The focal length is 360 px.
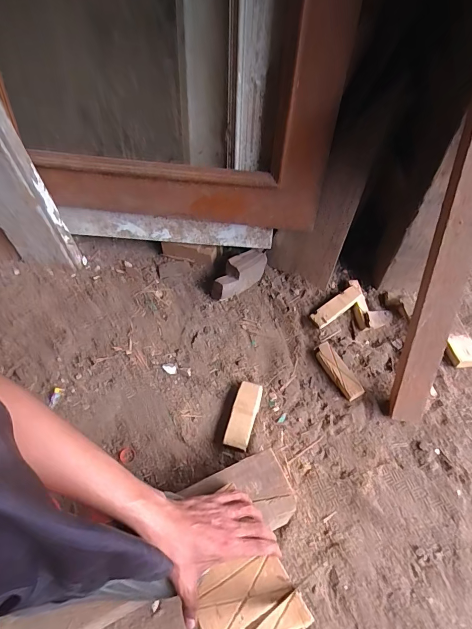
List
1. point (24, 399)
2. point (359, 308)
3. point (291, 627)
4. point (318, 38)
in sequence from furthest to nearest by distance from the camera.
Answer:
point (359, 308)
point (318, 38)
point (291, 627)
point (24, 399)

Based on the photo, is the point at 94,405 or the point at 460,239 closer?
the point at 460,239

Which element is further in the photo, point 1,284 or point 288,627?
point 1,284

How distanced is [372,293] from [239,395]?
39.6 cm

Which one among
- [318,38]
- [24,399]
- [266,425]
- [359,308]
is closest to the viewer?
[24,399]

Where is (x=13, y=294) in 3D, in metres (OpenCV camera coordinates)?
(-0.497, -0.046, 0.804)

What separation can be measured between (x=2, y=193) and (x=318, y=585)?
857 mm

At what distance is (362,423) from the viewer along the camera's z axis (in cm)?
68.2

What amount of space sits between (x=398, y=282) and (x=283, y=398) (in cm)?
35.4

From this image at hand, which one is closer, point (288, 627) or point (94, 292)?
point (288, 627)

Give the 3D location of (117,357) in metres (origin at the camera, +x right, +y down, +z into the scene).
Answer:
(-0.246, 0.090, 0.747)

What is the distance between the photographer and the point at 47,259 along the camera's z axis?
814mm

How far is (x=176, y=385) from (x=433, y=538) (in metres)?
0.513

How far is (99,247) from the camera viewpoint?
898mm

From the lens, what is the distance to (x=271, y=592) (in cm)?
46.1

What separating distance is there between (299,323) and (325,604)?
493mm

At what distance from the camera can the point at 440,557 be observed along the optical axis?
1.863 feet

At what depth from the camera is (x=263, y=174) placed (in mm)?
677

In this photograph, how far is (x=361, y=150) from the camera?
0.672 m

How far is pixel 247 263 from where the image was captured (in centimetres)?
81.9

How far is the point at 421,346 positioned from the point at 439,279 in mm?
117

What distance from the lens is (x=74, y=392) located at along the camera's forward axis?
0.703m

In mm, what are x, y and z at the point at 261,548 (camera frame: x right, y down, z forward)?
(33, 304, 466)
